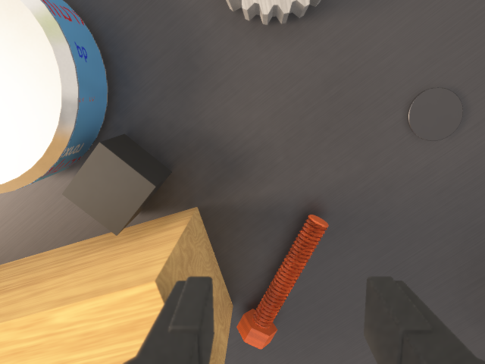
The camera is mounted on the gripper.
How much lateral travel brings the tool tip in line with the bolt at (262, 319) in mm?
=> Left: 6 millimetres.
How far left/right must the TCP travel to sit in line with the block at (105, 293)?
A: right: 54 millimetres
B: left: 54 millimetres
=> B
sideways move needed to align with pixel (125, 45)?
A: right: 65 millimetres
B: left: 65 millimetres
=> B
